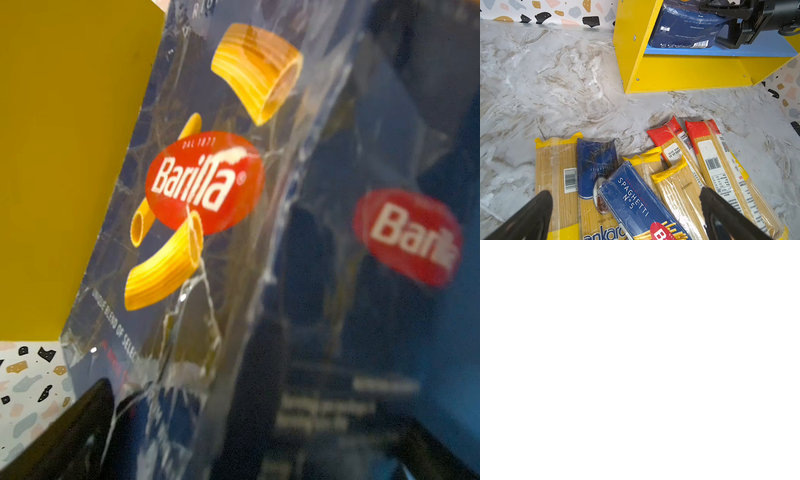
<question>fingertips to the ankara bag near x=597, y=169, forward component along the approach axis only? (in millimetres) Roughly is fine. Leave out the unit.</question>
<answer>151</answer>
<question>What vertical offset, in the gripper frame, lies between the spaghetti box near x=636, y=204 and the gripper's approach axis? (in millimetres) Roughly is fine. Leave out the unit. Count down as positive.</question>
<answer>146</answer>
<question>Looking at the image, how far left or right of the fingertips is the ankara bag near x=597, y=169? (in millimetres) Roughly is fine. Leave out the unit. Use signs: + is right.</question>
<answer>-55</answer>
